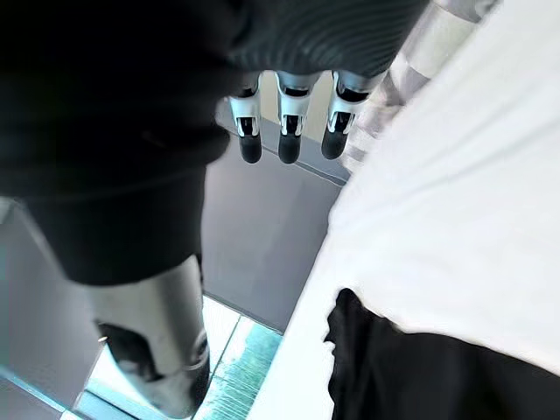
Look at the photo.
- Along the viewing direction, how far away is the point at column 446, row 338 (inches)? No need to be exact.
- I'd say 6in.
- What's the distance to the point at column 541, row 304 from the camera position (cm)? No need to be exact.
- Its depth is about 13cm.
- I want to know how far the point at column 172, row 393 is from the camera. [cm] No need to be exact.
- 8cm, roughly.
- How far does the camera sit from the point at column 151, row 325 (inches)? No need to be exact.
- Roughly 3in.
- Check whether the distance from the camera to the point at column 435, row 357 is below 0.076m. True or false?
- false
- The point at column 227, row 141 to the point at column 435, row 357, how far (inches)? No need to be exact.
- Around 7in.
